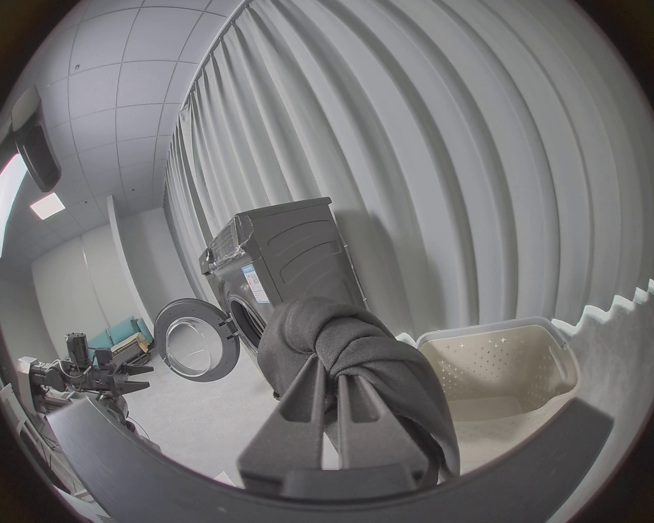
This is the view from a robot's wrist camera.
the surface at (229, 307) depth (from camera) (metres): 0.703
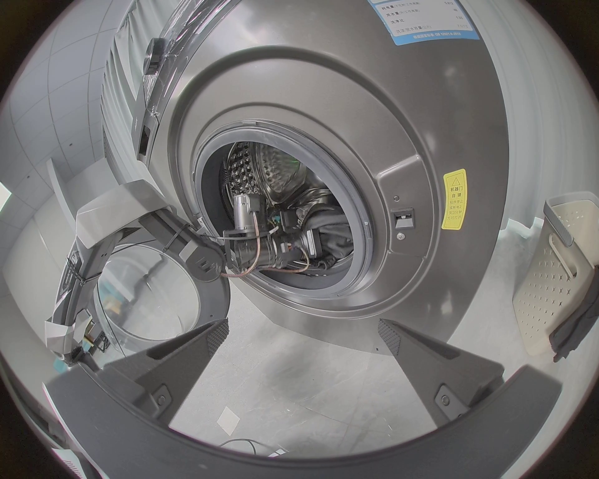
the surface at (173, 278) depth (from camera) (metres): 0.317
